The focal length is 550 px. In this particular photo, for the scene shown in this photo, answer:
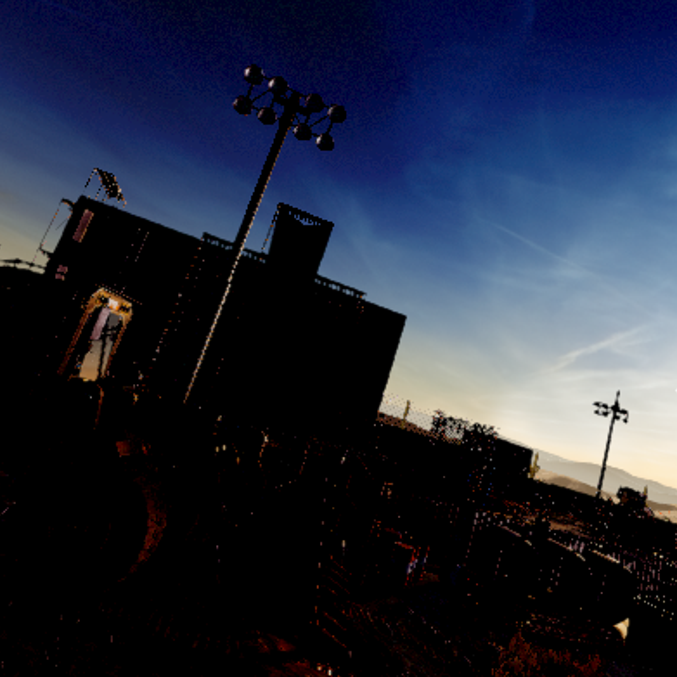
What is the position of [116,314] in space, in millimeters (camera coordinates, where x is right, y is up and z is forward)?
(-4028, 541, 10857)

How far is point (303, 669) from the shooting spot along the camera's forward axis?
8.05 meters

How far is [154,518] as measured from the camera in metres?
8.70

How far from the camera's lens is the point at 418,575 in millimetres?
15077

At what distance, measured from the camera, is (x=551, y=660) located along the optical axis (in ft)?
36.7

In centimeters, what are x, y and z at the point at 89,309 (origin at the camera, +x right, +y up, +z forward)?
(-411, 58, 987)

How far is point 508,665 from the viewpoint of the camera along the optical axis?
34.5ft

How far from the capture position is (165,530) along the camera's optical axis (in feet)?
35.7

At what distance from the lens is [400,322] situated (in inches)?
1690

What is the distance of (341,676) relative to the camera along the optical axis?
8.14 metres

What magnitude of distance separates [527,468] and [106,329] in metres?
37.8

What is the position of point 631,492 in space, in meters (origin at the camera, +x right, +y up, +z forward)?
(26.50, -13.59, 48.58)

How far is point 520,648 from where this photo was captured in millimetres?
11573

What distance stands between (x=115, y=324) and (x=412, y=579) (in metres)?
9.75
